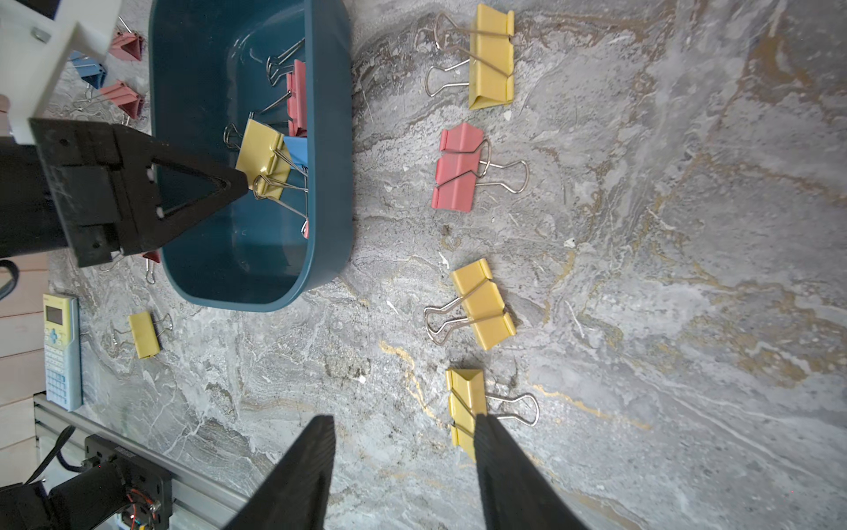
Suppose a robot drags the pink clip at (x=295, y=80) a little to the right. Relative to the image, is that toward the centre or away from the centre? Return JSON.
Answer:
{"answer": "toward the centre"}
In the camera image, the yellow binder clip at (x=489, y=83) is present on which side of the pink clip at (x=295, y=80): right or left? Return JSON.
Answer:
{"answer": "right"}
